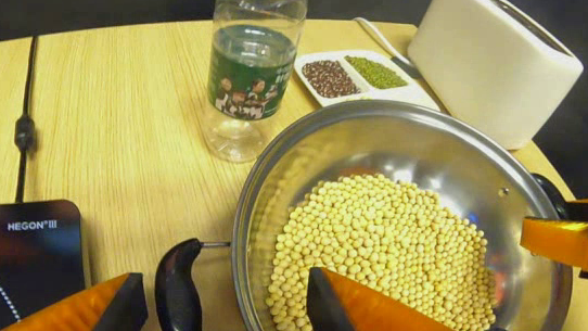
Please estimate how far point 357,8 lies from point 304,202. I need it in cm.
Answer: 45.0 cm
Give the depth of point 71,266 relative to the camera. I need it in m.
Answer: 0.161 m
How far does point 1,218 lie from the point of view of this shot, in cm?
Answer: 16.0 cm
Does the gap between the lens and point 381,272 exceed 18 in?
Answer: No
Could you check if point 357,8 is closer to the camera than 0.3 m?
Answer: No
